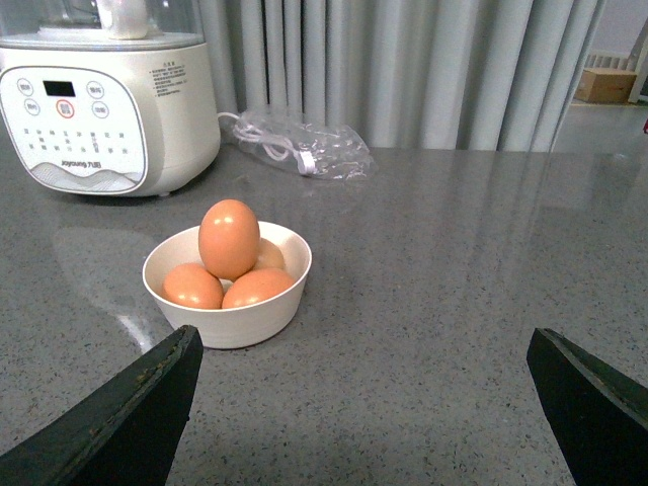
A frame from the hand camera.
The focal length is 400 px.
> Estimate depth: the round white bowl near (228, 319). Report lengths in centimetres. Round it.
It's about 25 cm away.
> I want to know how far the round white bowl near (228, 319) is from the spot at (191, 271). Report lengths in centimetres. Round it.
Roughly 6 cm in a straight line.
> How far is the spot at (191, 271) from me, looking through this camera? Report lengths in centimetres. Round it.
29 cm from the camera.
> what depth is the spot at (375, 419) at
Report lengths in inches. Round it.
The spot at (375, 419) sits about 9 in away.
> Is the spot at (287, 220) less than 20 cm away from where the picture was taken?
no
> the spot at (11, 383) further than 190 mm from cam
yes
